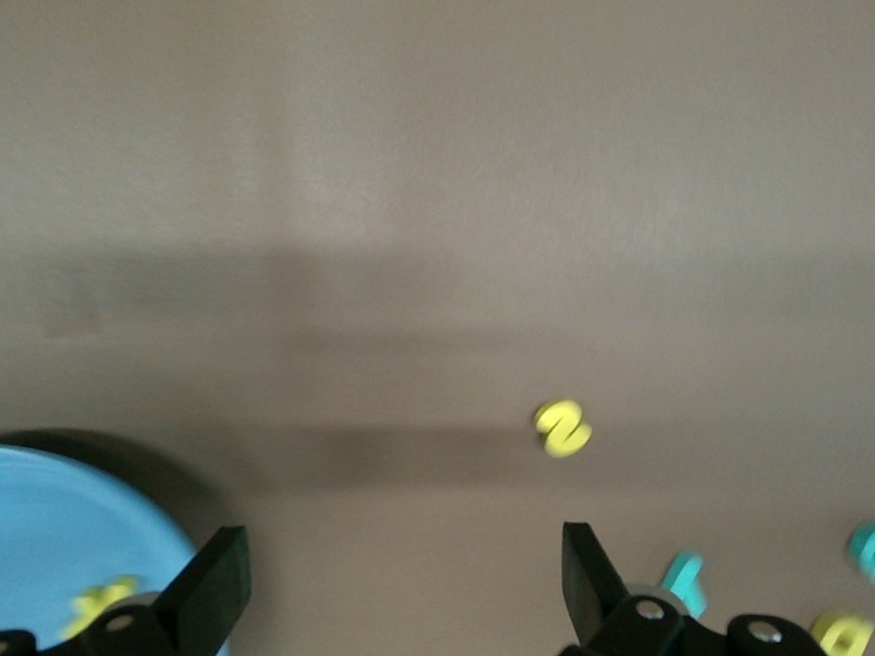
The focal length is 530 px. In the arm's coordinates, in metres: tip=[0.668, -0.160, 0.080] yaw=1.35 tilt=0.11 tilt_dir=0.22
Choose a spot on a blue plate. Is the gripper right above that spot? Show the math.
Blue plate: pixel (56, 533)
Spot straight below the gripper: (411, 429)
Error right in the picture ~ -0.168 m
Error up in the picture ~ -0.043 m
Picture right, in the arm's axes = (cos(yaw), sin(yaw)) = (cos(1.35), sin(1.35)) = (0.219, 0.976)
Picture up, in the arm's axes = (-sin(yaw), cos(yaw)) = (-0.976, 0.219)
Move = error right * picture right + error up * picture up = -0.168 * (0.219, 0.976) + (-0.043) * (-0.976, 0.219) = (0.005, -0.173) m
Goal = tip + move = (0.668, -0.160) + (0.005, -0.173) = (0.673, -0.333) m
Length of the move = sqrt(0.005**2 + (-0.173)**2) = 0.173 m
Lined up (within 0.02 m)? 0.173 >= 0.02, so no
